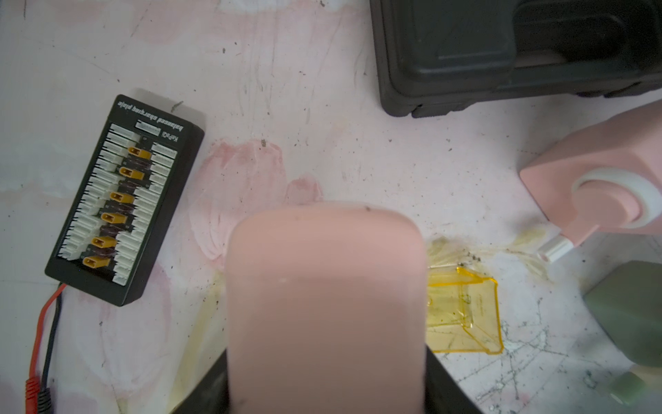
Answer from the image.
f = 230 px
i need the depth for the pink block at 326,286
Give it in millimeters.
Answer:
54
For this image, is the camera closer to point 498,274 or not, when compared with point 427,54? (Y/N)
Answer:
N
how far away is the yellow tray at 462,311 from the camera in this shot
Give it in millimeters.
Answer:
188
how far away is point 498,274 from the yellow tray at 462,311
Give it in millimeters.
Answer:
41
